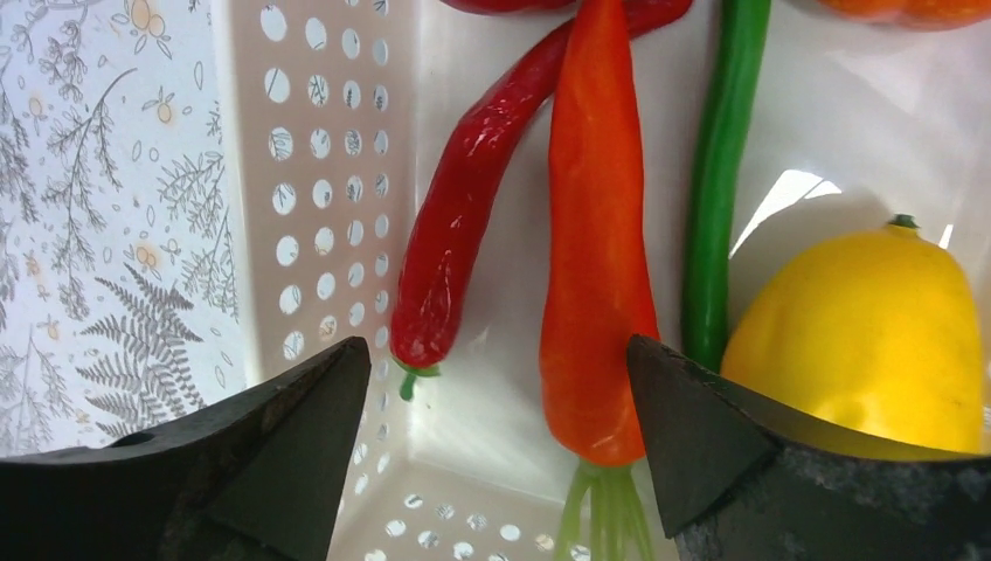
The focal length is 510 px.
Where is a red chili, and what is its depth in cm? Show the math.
Position in the image: (452, 219)
Endpoints: (400, 366), (524, 55)
Span in the image = √((524 − 400)² + (366 − 55)²) = 335 px
True span ≈ 11.8 cm
Depth = focal length × true span / span in the image = 510 × 11.8 / 335 = 18.0 cm
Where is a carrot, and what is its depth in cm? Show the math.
Position in the image: (600, 300)
Endpoints: (550, 278), (649, 281)
Span in the image = √((649 − 550)² + (281 − 278)²) = 99 px
True span ≈ 2.9 cm
Depth = focal length × true span / span in the image = 510 × 2.9 / 99 = 14.9 cm
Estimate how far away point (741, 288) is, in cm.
17.0
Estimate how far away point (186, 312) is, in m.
0.265
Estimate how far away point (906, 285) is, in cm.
12.0
